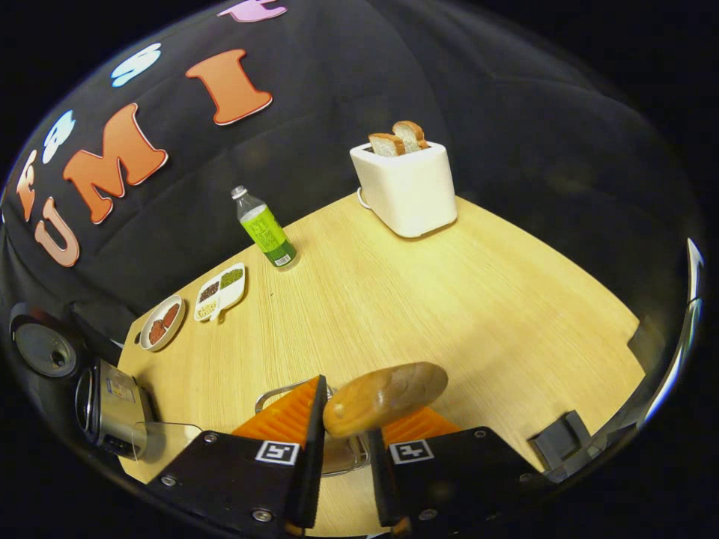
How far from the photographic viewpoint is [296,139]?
21.20 inches

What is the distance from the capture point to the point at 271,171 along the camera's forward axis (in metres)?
0.569

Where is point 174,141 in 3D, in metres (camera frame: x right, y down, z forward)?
(-0.468, -0.387, 0.393)

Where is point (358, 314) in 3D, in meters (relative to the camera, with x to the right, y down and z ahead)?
(-0.001, 0.068, 0.320)

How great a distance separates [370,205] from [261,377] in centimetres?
43.0

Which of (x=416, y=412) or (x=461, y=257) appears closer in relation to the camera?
(x=416, y=412)

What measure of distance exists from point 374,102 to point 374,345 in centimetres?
69.3

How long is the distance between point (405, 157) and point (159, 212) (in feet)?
2.171

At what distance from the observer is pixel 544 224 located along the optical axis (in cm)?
53.6

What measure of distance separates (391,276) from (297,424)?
28.7cm

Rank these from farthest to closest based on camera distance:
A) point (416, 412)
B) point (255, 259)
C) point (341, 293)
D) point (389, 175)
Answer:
1. point (255, 259)
2. point (341, 293)
3. point (389, 175)
4. point (416, 412)

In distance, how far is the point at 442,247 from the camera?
36.6cm

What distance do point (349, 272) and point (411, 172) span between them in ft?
0.671

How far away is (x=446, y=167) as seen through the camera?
32.1 centimetres

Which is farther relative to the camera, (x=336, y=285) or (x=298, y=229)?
(x=298, y=229)

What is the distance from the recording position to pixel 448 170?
32.8 centimetres

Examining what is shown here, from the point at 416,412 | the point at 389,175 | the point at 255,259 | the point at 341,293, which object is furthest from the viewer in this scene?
the point at 255,259

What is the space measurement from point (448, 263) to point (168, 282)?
83.1 cm

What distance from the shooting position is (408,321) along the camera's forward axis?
0.929ft

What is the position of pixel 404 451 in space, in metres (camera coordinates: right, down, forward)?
(0.019, 0.075, 0.063)

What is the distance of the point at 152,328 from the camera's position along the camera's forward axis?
0.478m

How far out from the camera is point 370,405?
8.5 cm

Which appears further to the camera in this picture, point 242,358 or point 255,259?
point 255,259
